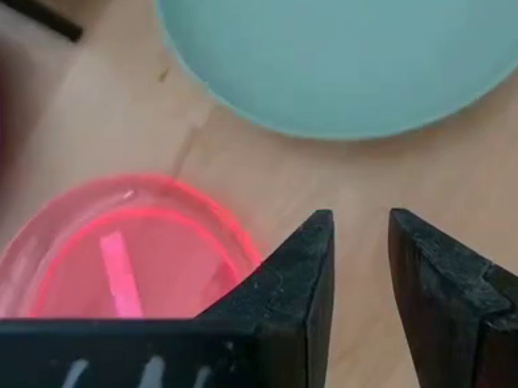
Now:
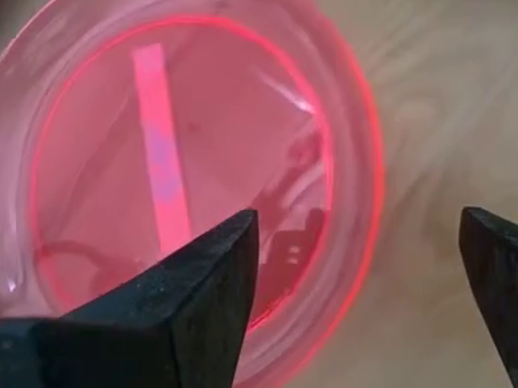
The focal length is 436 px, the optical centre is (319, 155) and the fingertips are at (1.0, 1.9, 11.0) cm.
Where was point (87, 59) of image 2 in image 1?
[66, 247]
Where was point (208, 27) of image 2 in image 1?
[151, 218]
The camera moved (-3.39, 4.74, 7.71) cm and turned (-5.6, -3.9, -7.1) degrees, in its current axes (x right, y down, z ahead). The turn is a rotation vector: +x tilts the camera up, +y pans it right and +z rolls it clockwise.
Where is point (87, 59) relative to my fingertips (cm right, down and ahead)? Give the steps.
Match in image 1: (66, 247)
Lens distortion: small
With the camera's turn undone = (66, 247) rotated by (5.6, 3.9, 7.1) degrees = (101, 172)
Disparity in y = 172 - 59 = 113 px
Pixels from centre = 172 - 155 = 17 px
Depth = (focal length · move down - pixels from centre · move ahead) / disparity = (436 · 4.74 - 17 · 7.71) / 113 = (2066.64 - 131.07) / 113 = 1935.57 / 113 = 17.1 cm
Right of the camera = (x - centre x) · depth / focal length = (87 - 319) · 17.1 / 436 = -9.1 cm
Down from the camera = (y - centre y) · depth / focal length = (59 - 155) · 17.1 / 436 = -3.8 cm
From the fingertips = (right, down, depth) - fingertips = (-9.1, -3.8, 17.1) - (1.0, 1.9, 11.0) = (-10.1, -5.7, 6.1) cm
Between the fingers? no
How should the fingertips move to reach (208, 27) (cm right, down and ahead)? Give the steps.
Match in image 1: (151, 218)
Lens distortion: small
With the camera's turn undone = (151, 218) rotated by (5.6, 3.9, 7.1) degrees = (182, 155)
Disparity in y = 155 - 27 = 128 px
Pixels from centre = 155 - 155 = 0 px
Depth = (focal length · move down - pixels from centre · move ahead) / disparity = (436 · 4.74 - 0 · 7.71) / 128 = (2066.64 - 0) / 128 = 2066.64 / 128 = 16.1 cm
Right of the camera = (x - centre x) · depth / focal length = (208 - 319) · 16.1 / 436 = -4.1 cm
Down from the camera = (y - centre y) · depth / focal length = (27 - 155) · 16.1 / 436 = -4.7 cm
From the fingertips = (right, down, depth) - fingertips = (-4.1, -4.7, 16.1) - (1.0, 1.9, 11.0) = (-5.1, -6.6, 5.1) cm
Between the fingers? no
